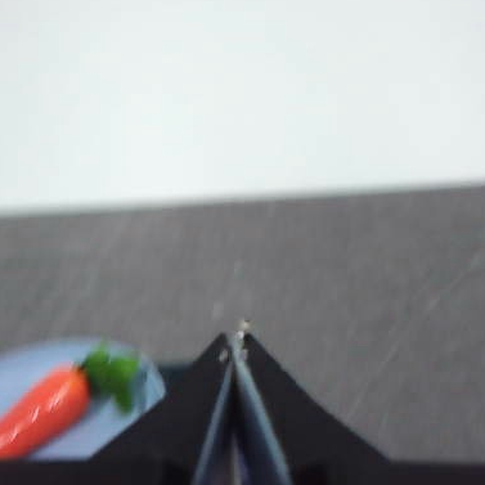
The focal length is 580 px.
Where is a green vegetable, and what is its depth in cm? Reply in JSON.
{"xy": [111, 373], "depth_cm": 45.0}
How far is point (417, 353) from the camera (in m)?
0.499
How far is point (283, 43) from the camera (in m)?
0.735
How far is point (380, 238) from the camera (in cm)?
68.4
